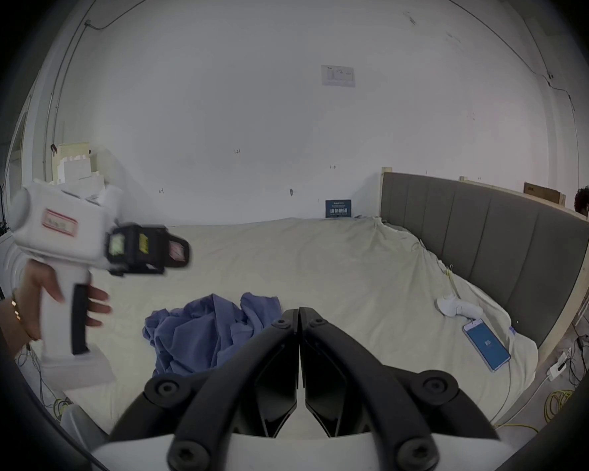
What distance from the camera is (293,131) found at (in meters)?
1.050

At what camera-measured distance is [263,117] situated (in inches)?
39.88

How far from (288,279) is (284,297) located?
0.083 m

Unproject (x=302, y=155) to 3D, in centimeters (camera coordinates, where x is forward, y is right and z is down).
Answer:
(110.3, 4.8, -49.3)

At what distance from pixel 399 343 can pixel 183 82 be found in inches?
68.00

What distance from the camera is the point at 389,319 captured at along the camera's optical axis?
0.372m

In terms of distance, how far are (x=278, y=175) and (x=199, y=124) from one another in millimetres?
651

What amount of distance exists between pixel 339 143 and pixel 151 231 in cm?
115.8

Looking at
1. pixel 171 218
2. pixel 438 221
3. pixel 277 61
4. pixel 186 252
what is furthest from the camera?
pixel 171 218

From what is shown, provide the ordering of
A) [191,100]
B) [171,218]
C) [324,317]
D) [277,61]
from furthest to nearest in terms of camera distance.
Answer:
[171,218]
[191,100]
[277,61]
[324,317]

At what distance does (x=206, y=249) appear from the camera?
0.783 m

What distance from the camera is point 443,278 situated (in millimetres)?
451

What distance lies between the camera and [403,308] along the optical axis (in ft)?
1.293

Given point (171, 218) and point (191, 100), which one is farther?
point (171, 218)

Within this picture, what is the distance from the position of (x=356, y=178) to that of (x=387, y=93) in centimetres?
66.7

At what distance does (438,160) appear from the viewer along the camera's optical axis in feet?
3.558

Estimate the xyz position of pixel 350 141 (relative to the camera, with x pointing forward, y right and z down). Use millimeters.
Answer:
(1067, 352, -596)

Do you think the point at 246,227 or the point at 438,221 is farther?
the point at 246,227

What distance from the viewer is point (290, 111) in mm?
1003

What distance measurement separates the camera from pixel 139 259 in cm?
15.6

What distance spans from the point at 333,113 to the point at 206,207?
1.042 metres

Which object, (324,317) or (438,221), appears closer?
(324,317)

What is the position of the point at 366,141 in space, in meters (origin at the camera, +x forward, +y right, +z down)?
(1.064, 0.460, -0.609)
